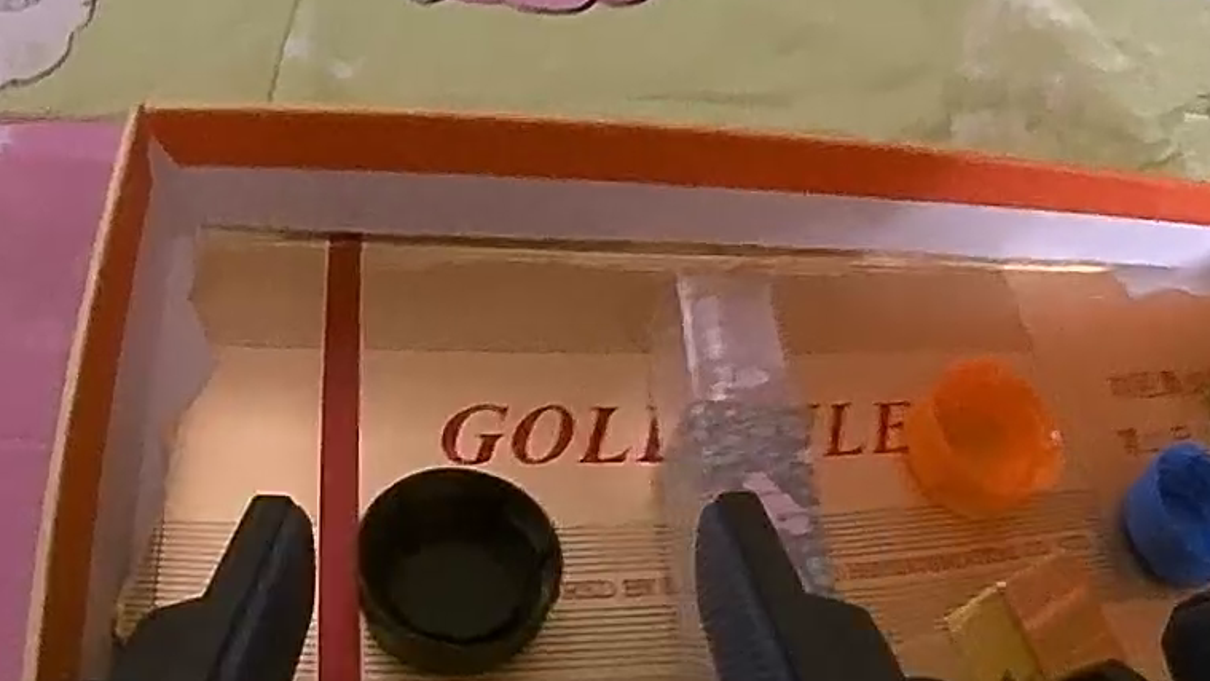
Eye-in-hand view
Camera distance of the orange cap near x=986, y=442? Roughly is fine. 17 cm.
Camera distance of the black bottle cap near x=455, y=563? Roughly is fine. 14 cm.
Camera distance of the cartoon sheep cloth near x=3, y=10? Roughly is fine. 22 cm.
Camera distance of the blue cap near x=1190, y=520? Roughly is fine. 16 cm.
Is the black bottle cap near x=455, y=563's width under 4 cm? Yep.
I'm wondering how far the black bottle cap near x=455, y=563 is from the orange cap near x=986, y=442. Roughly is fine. 10 cm.
